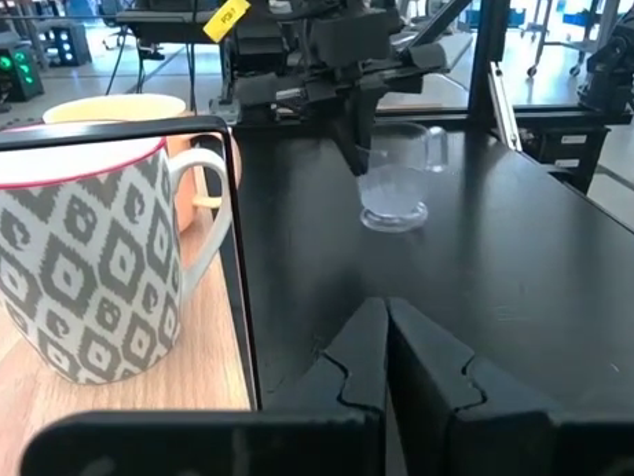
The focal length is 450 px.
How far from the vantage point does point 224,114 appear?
734mm

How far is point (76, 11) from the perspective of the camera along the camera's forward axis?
4828 millimetres

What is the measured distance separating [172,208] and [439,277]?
0.228 metres

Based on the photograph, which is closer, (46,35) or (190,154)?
(190,154)

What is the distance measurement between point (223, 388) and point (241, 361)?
2.0cm

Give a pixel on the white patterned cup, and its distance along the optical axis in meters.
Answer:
(69, 253), 0.174 meters

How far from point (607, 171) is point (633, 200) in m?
0.448

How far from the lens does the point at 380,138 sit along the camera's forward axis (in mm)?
428

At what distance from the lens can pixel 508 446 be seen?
1.67 inches

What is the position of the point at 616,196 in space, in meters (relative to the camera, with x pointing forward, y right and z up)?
(2.494, 1.764, 0.248)

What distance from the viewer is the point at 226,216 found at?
232mm

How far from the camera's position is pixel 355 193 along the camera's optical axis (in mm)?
505

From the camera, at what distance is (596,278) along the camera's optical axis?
1.143 feet

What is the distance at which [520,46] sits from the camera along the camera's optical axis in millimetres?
4332

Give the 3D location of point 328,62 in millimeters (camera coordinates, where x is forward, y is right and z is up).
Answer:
(325, 8, 128)

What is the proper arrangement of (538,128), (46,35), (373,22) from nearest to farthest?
(373,22) < (538,128) < (46,35)

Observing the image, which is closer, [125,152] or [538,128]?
[125,152]

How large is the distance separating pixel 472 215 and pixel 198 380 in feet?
1.093
